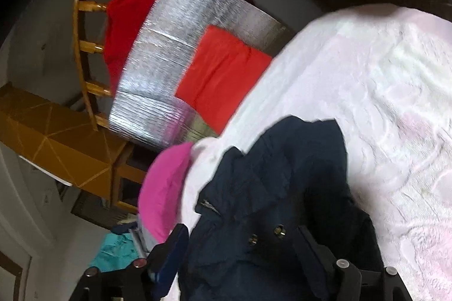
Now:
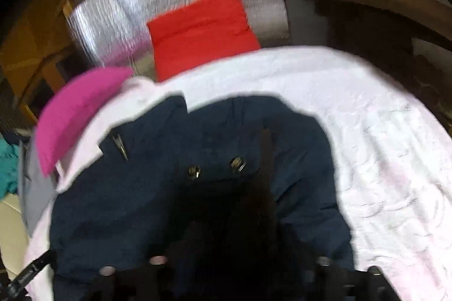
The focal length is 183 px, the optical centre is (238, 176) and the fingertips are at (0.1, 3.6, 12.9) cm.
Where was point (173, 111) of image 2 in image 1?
[232, 164]
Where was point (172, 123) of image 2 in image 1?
[235, 175]
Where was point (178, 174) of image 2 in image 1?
[253, 218]
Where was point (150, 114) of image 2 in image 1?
[219, 172]
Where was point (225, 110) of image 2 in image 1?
[261, 150]
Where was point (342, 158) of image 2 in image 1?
[360, 140]
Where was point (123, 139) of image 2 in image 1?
[208, 200]
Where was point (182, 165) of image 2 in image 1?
[254, 209]
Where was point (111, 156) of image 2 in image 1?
[207, 214]
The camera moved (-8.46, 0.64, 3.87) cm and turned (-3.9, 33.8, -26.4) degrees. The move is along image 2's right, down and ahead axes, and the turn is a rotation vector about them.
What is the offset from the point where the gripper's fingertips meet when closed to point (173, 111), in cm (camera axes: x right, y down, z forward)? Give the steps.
In image 1: (232, 164)
Lens distortion: too large to triangulate
Estimated depth ≈ 25.8 cm
Right of the camera ≈ -10.2 cm
Down from the camera ≈ -10.1 cm
From the fingertips = (right, down, depth) − fingertips = (-10.2, -10.1, 25.8) − (0.1, 3.6, 12.9) = (-10.3, -13.7, 12.9) cm
Is that point where the fingertips would close? no
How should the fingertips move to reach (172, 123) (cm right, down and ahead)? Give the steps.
In image 1: (235, 175)
Lens distortion: too large to triangulate
Estimated depth ≈ 24.2 cm
Right of the camera ≈ -9.4 cm
Down from the camera ≈ -7.6 cm
From the fingertips = (right, down, depth) − fingertips = (-9.4, -7.6, 24.2) − (0.1, 3.6, 12.9) = (-9.5, -11.2, 11.3) cm
Is that point where the fingertips would close? no
